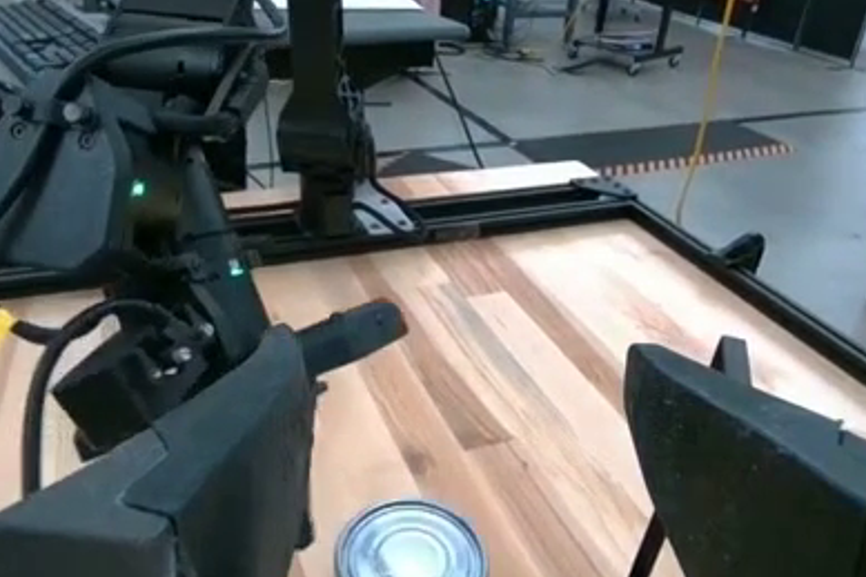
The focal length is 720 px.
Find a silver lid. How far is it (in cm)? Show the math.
Position in the image: (412, 566)
Endpoints: (337, 564), (486, 564)
Apparent size = 486 − 337 = 149 px
True size ≈ 8.0 cm
Distance = focal length × true size ÷ apparent size = 720 × 8.0 ÷ 149 = 38.7 cm
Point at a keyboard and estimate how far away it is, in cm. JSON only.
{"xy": [36, 36], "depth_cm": 105.8}
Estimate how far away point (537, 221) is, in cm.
82.6
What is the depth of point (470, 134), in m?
3.63
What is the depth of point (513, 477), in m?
0.49
